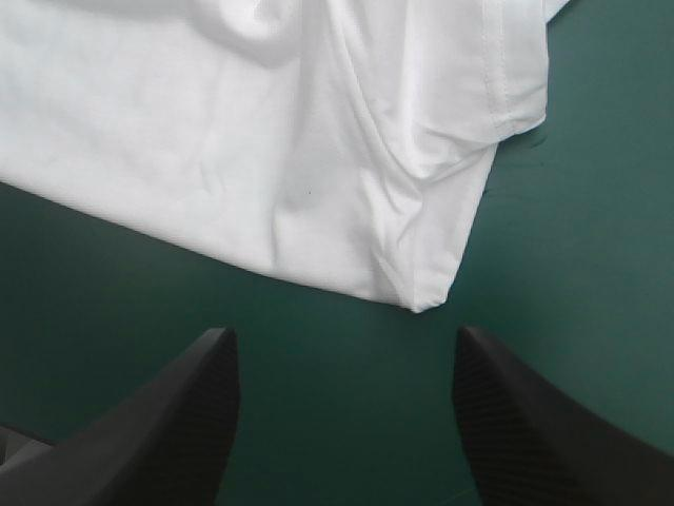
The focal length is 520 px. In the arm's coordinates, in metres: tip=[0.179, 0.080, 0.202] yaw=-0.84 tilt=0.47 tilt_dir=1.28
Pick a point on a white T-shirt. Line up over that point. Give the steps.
White T-shirt: pixel (308, 142)
Where the gripper would land: (403, 310)
Error right in the picture ≈ -0.044 m
Error up in the picture ≈ 0.076 m
Picture right, in the arm's axes = (cos(yaw), sin(yaw)) = (cos(-0.84), sin(-0.84)) = (0.667, -0.745)
Picture up, in the arm's axes = (-sin(yaw), cos(yaw)) = (0.745, 0.667)
Move = error right × picture right + error up × picture up = -0.044 × (0.667, -0.745) + 0.076 × (0.745, 0.667) = (0.027, 0.083) m
Target = tip + move = (0.179, 0.080) + (0.027, 0.083) = (0.206, 0.163) m
Length of the move = √(0.027² + 0.083²) = 0.087 m
Already lined up (within 0.02 m)? 0.087 ≥ 0.02, so no
